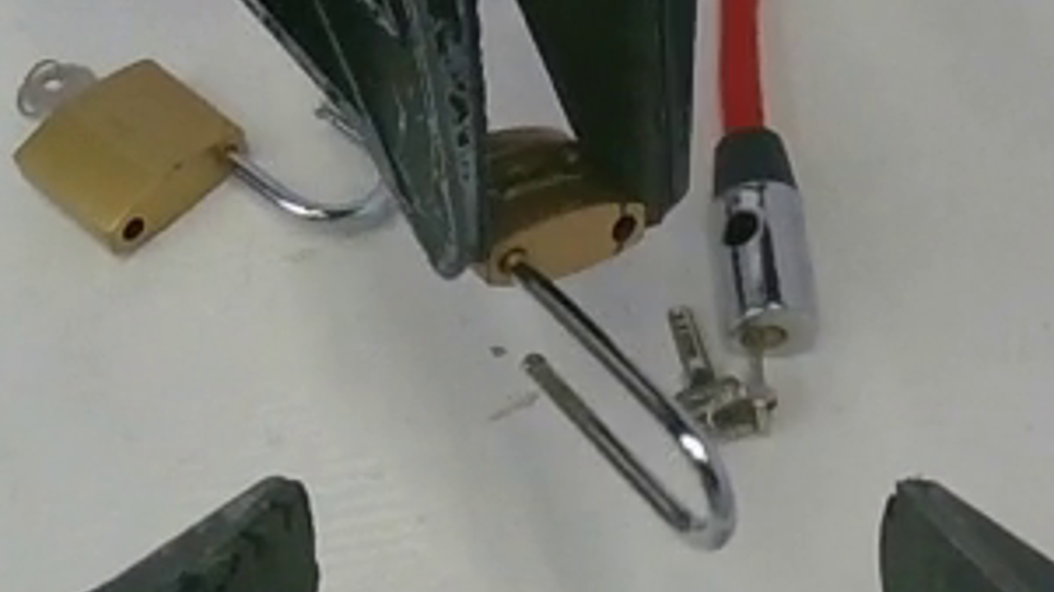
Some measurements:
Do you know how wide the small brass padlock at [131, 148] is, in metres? Around 0.047 metres, I'd say.
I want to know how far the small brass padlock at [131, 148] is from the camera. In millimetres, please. 362 millimetres, roughly.
